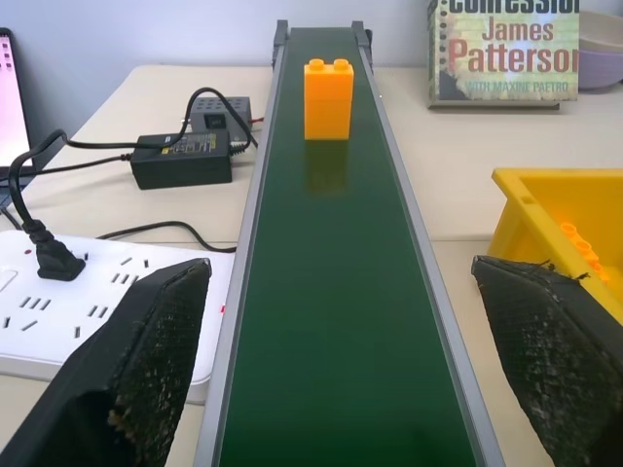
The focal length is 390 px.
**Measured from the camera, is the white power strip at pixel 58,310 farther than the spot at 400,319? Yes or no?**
yes

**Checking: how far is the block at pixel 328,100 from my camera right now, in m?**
about 0.25 meters

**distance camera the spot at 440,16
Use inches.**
about 18 inches

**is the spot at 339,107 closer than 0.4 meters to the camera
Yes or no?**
yes

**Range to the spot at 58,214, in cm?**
about 33 centimeters

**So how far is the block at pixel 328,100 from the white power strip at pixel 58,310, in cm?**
about 21 centimeters

